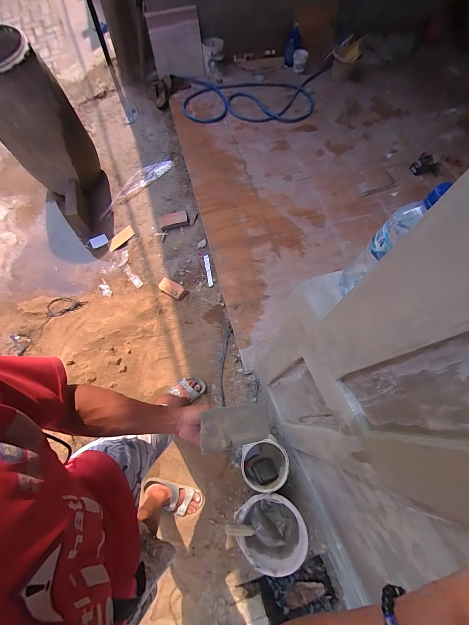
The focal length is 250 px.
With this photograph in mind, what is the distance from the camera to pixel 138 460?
560mm

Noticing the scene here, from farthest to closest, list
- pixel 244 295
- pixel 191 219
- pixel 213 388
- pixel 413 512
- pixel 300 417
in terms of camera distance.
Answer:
pixel 191 219
pixel 244 295
pixel 213 388
pixel 300 417
pixel 413 512

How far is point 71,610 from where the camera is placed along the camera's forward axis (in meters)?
0.229

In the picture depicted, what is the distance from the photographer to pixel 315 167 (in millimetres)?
1578

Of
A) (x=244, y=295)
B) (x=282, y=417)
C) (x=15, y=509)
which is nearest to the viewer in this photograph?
(x=15, y=509)

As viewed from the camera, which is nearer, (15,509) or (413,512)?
(15,509)

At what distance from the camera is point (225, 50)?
1.627m

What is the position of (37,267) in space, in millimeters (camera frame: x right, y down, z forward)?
(-1197, -274, 1538)

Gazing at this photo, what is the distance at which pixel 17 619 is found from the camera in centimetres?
17.8

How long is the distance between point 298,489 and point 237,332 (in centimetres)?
72.5

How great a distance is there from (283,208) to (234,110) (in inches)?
28.20

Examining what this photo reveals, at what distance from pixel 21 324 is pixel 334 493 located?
1.643 m

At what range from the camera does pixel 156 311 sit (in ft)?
4.374

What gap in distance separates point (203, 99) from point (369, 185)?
1196 millimetres

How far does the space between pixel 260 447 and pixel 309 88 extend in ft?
7.364

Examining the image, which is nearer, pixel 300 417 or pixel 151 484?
pixel 300 417

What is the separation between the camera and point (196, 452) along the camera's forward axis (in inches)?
43.56

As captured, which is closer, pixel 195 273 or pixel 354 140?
pixel 195 273

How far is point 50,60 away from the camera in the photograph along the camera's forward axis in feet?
5.997

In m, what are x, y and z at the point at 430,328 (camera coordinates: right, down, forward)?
(0.196, 0.016, 0.253)

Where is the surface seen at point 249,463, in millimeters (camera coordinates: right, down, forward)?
(60, 606, 1010)

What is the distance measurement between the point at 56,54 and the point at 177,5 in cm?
118.8

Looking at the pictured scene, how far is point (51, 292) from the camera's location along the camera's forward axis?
144.4 cm
